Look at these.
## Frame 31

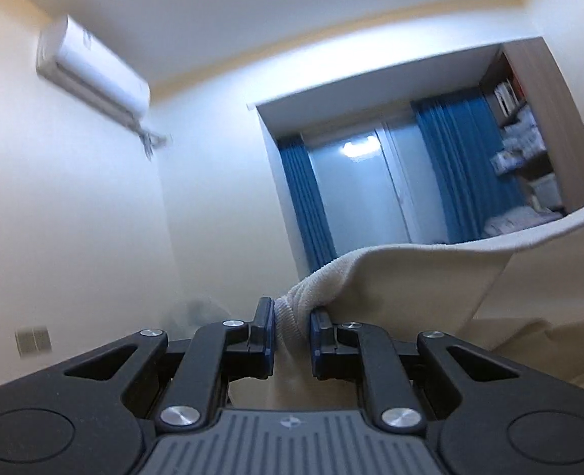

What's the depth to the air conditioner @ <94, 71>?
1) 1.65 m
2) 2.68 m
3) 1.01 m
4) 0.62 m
1
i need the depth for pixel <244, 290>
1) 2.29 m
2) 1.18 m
1
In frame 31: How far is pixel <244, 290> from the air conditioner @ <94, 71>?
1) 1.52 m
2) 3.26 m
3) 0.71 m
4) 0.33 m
1
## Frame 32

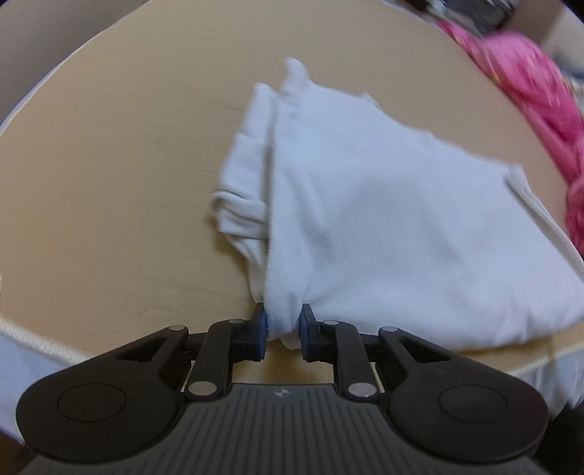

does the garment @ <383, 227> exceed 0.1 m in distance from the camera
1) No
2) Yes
2
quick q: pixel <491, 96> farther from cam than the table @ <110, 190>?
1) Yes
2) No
1
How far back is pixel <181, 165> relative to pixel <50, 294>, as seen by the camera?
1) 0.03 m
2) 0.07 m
2
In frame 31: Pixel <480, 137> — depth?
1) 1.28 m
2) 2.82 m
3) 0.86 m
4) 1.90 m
2
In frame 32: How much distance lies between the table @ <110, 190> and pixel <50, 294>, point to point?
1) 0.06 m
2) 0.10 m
2
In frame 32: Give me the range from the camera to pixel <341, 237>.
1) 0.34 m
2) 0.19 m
2
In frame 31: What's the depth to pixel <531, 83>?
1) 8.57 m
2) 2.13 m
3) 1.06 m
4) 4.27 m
2
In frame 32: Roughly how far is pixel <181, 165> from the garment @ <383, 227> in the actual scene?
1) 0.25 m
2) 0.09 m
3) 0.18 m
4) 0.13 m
3
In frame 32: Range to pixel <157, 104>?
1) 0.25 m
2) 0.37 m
1
